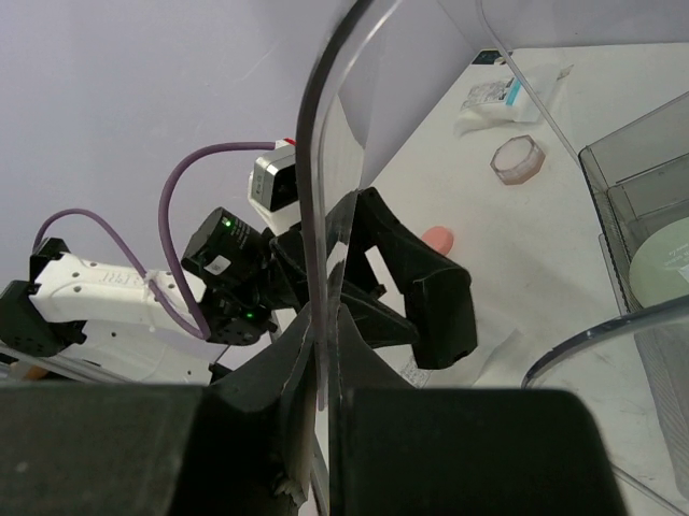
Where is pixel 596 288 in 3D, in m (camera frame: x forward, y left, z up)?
(0.424, -0.256, -0.024)

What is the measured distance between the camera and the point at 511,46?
2.546 ft

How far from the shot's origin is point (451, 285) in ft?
1.020

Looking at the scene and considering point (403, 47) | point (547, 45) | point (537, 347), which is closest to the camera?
point (537, 347)

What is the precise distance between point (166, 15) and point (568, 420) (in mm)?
837

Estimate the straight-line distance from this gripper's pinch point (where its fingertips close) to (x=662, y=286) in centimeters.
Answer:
22.4

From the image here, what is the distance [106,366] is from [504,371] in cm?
49.4

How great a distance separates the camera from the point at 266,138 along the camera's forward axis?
2.701 ft

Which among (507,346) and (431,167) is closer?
(507,346)

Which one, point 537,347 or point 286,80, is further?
point 286,80

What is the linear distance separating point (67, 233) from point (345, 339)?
0.837 m

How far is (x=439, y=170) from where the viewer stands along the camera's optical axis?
74.0 centimetres

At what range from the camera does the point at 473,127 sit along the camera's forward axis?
72.1 cm

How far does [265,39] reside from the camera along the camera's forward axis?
75.0cm

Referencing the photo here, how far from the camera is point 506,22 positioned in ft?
2.383

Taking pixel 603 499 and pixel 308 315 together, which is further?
pixel 308 315

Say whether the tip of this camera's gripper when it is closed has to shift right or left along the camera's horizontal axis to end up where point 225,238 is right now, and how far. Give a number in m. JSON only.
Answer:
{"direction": "left", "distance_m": 0.098}

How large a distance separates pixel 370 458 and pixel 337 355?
65 millimetres

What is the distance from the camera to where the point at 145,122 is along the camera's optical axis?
2.433 feet

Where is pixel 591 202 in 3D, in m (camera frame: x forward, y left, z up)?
(0.482, -0.285, 0.072)

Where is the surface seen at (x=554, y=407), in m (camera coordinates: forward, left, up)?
(0.034, -0.017, -0.012)

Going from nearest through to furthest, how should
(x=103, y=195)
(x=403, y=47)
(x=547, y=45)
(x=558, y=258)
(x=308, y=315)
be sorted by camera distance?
(x=308, y=315) → (x=558, y=258) → (x=547, y=45) → (x=103, y=195) → (x=403, y=47)

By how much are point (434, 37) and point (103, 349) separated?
81.5 cm

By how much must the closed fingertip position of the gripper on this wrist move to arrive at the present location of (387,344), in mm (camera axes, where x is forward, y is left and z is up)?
(152, -36, -41)

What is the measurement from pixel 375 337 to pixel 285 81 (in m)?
0.649

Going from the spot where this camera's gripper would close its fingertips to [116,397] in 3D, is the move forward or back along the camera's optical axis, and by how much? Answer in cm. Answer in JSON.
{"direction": "back", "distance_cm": 11.6}

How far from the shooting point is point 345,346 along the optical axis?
100mm
